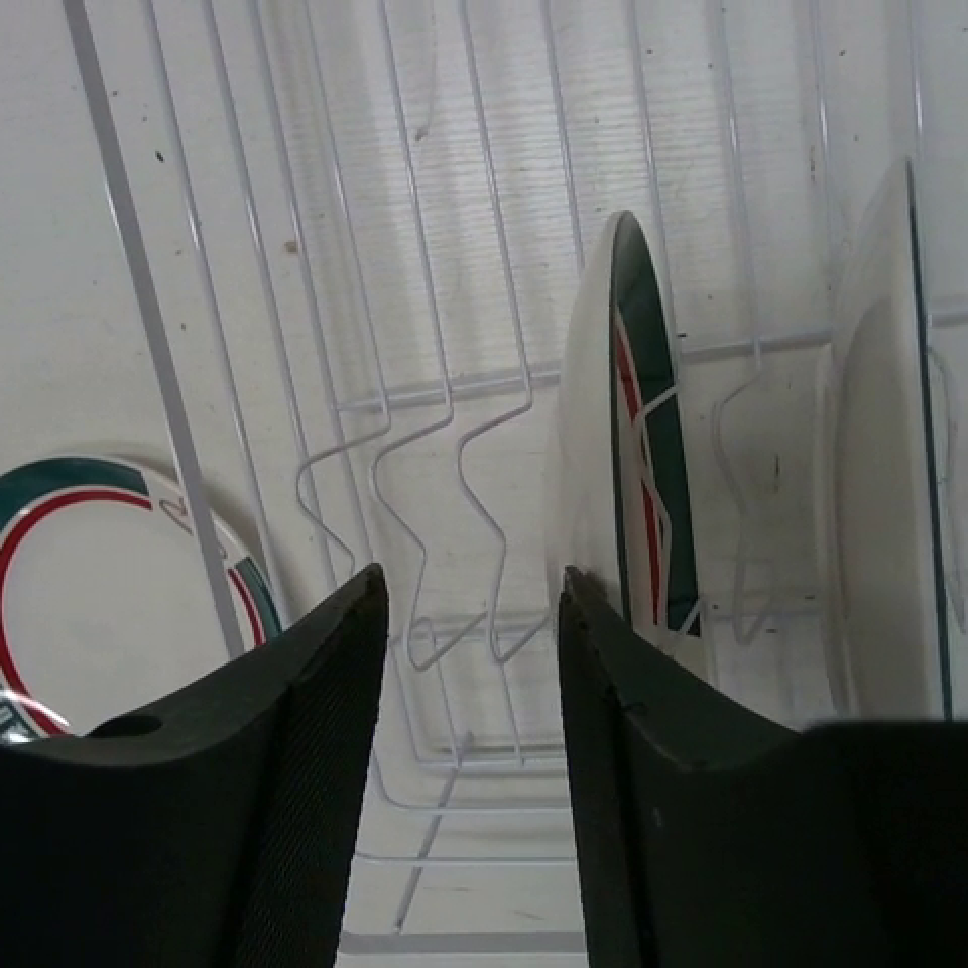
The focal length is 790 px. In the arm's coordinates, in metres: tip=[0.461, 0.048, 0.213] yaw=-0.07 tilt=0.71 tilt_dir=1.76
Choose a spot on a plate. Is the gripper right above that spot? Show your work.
Plate: pixel (71, 585)
Where the gripper would land: (589, 442)
Gap right in the image: about -0.268 m
Gap up in the image: about -0.086 m
Image right, in the arm's axes = (cos(yaw), sin(yaw)) = (cos(-0.07), sin(-0.07)) = (0.998, -0.070)
Image up, in the arm's axes = (-sin(yaw), cos(yaw)) = (0.070, 0.998)
Move = gap right * image right + gap up * image up = -0.268 * (0.998, -0.070) + (-0.086) * (0.070, 0.998) = (-0.273, -0.067) m
Target = tip + move = (0.461, 0.048) + (-0.273, -0.067) = (0.188, -0.019) m
Distance to move = sqrt((-0.273)^2 + (-0.067)^2) = 0.281 m
Lined up (within 0.02 m)? 0.281 >= 0.02, so no
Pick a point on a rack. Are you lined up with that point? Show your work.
Rack: pixel (434, 150)
Where the gripper would land: (589, 442)
Gap right in the image: about -0.068 m
Gap up in the image: about 0.120 m
Image right, in the arm's axes = (cos(yaw), sin(yaw)) = (cos(-0.07), sin(-0.07)) = (0.998, -0.070)
Image up, in the arm's axes = (-sin(yaw), cos(yaw)) = (0.070, 0.998)
Move = gap right * image right + gap up * image up = -0.068 * (0.998, -0.070) + 0.120 * (0.070, 0.998) = (-0.059, 0.125) m
Target = tip + move = (0.461, 0.048) + (-0.059, 0.125) = (0.402, 0.173) m
Distance to move = sqrt((-0.059)^2 + 0.125^2) = 0.138 m
Lined up (within 0.02 m)? 0.138 >= 0.02, so no
